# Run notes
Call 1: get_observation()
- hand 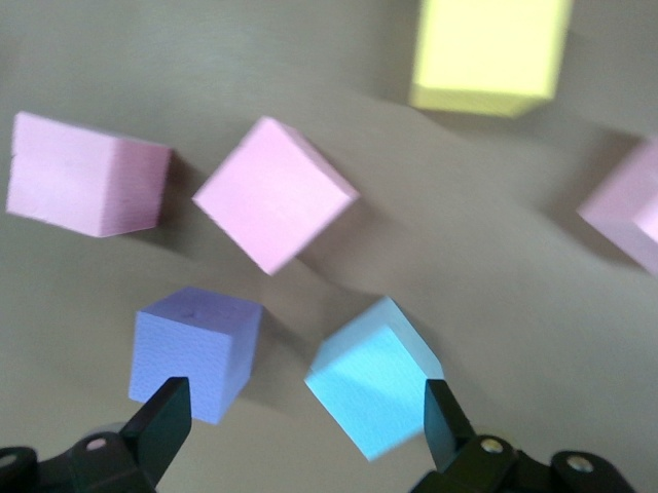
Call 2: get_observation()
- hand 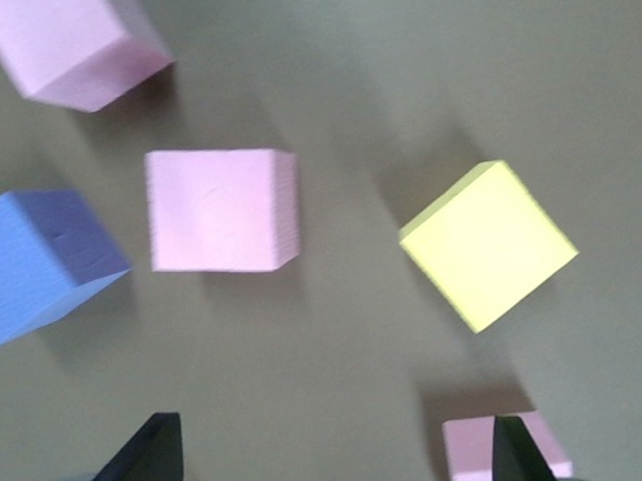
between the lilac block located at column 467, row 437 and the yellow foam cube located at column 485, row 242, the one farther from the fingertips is the lilac block.
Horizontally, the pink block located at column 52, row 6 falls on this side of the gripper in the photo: left
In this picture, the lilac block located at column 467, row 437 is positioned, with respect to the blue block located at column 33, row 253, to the right.
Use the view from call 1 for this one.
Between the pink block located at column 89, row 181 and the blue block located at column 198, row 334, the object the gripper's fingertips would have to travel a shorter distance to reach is the blue block.
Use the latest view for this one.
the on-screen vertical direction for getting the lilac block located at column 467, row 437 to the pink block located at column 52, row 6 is up
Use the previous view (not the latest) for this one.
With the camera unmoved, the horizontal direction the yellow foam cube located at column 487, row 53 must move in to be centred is left.
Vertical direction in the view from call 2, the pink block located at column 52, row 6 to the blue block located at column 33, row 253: down.
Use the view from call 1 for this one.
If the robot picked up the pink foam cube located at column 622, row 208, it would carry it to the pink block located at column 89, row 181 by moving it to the left in the frame.
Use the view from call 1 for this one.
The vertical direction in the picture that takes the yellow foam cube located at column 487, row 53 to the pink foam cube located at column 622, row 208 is down.
